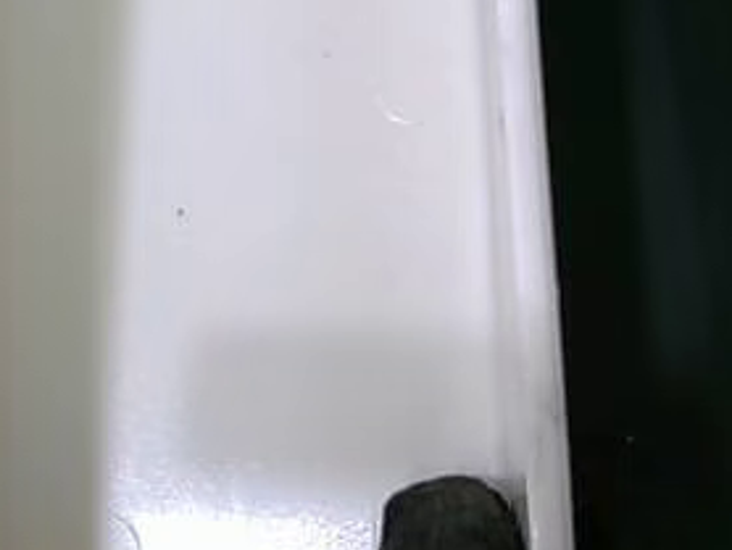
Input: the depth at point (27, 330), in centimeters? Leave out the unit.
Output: 14.2
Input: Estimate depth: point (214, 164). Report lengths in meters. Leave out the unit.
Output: 0.147
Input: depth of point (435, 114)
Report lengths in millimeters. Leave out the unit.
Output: 142
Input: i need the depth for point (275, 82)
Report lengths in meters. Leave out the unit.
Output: 0.150
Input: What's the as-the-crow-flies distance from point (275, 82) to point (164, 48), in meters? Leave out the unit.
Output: 0.017
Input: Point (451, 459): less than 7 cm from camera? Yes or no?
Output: no
